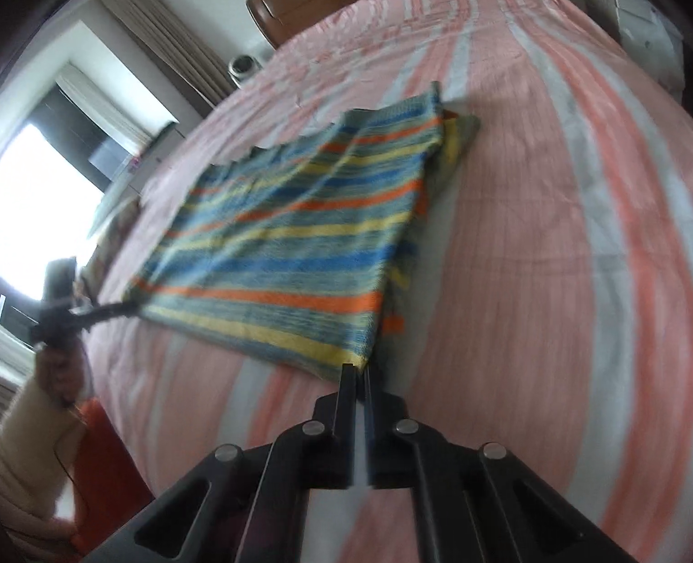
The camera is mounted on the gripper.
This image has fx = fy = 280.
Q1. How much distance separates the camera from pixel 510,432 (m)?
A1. The estimated depth of pixel 510,432 from the camera is 0.079 m.

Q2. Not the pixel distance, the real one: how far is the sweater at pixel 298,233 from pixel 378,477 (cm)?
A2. The actual distance between the sweater at pixel 298,233 and pixel 378,477 is close to 14.6 cm.

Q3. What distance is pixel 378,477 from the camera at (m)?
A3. Seen from the camera, pixel 378,477 lies at a depth of 0.061 m.

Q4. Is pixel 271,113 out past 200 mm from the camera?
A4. Yes

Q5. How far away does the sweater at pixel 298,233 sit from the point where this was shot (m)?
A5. The depth of the sweater at pixel 298,233 is 0.175 m.

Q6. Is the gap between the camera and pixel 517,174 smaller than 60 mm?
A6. No

